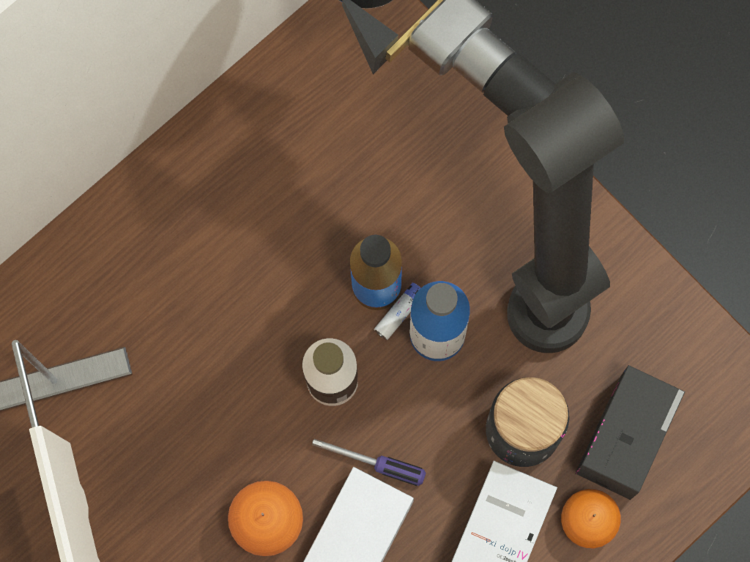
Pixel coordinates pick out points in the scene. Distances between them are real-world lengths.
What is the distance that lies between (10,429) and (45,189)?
25.7 centimetres

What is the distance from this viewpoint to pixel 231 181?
1949mm

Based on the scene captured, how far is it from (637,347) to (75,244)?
1.996 feet

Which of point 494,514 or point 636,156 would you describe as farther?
point 636,156

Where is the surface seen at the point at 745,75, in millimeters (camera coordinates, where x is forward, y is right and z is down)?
(2633, 540, -301)

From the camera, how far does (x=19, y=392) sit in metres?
1.886

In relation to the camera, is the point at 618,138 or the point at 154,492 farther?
the point at 154,492

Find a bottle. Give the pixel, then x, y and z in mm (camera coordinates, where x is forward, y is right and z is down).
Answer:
(439, 320), at (1761, 63, 39)

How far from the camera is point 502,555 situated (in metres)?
1.788

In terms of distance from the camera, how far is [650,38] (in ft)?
8.686

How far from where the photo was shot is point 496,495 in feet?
5.910

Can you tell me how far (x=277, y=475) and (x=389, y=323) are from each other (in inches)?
7.74

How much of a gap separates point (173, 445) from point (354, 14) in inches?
20.41

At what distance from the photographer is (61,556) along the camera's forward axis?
1.647 m

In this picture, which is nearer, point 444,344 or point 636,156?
point 444,344

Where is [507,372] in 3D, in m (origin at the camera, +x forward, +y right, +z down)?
(1.899, 0.140, 0.096)

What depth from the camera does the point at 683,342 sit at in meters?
1.904

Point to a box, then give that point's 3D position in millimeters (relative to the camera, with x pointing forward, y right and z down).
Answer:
[630, 432], at (1811, 256, 153)

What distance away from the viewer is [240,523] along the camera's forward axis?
180.2 centimetres
